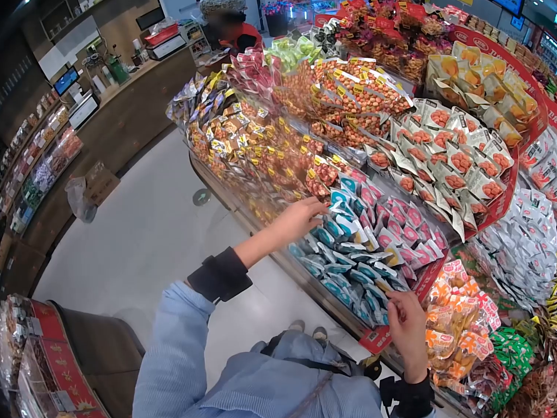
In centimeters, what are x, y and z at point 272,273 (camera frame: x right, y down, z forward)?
(-3.6, 38.4, 131.6)

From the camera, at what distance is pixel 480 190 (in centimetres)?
32.0

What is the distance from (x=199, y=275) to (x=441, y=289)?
1.660ft

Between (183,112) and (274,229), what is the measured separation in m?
0.660

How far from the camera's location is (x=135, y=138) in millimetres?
1826

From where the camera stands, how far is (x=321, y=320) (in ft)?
4.118

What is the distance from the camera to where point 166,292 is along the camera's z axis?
334mm

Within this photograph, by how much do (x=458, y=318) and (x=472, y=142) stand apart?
40.8cm

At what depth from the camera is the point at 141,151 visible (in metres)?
2.002

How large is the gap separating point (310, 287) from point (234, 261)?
0.384 m

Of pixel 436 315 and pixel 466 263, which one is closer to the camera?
pixel 436 315

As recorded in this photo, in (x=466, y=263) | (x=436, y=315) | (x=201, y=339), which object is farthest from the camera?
(x=466, y=263)

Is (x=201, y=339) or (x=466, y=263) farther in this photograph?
(x=466, y=263)

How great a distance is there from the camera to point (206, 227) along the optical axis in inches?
66.63

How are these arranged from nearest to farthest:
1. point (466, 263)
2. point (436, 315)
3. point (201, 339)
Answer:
point (201, 339) < point (436, 315) < point (466, 263)

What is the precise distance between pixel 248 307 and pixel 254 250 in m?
1.088

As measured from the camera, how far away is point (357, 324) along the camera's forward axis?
1.921 ft

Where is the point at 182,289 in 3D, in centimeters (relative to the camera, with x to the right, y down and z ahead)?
(-16.0, 13.0, 33.4)

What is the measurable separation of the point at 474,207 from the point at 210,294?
532mm

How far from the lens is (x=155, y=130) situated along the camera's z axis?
1967mm

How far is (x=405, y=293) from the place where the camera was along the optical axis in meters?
0.308

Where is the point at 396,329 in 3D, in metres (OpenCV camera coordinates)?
(0.181, 0.187, 0.282)
